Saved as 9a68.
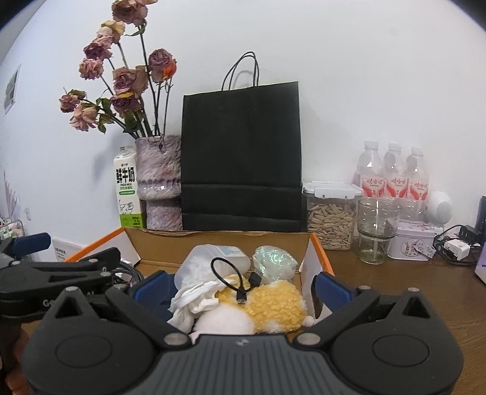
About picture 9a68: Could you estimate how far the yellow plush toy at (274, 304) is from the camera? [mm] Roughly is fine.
207 millimetres
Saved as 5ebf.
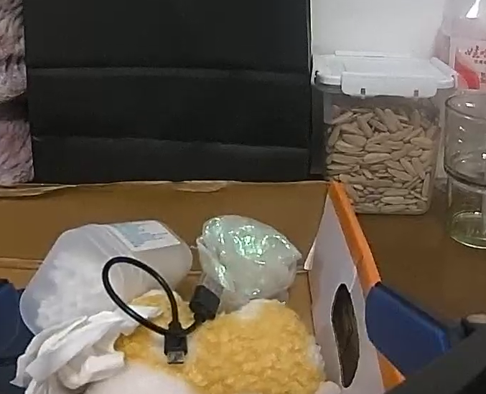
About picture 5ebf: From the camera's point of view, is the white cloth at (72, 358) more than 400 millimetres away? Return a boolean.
False
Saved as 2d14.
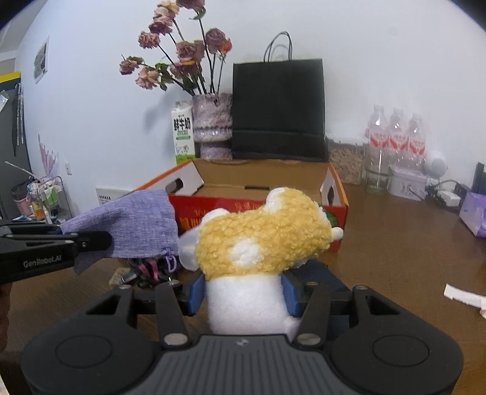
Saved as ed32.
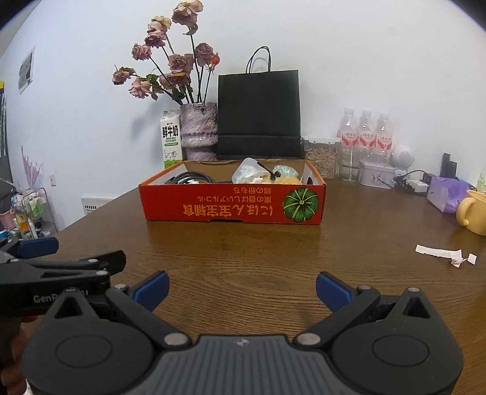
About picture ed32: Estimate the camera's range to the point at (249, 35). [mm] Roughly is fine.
590 millimetres
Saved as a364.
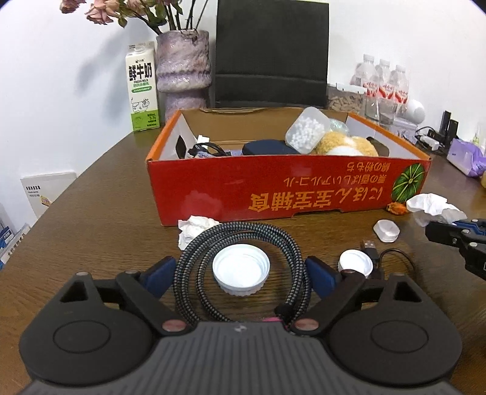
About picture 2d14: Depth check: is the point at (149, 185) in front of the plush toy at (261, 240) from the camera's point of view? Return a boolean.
False
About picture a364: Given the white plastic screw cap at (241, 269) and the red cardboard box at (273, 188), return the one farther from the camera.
The red cardboard box
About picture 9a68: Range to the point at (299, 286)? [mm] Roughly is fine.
313 millimetres
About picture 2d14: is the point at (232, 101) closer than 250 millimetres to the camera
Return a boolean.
False
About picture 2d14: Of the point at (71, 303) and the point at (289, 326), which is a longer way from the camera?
The point at (71, 303)
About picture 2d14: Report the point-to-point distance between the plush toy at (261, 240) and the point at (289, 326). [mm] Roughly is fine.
51 millimetres
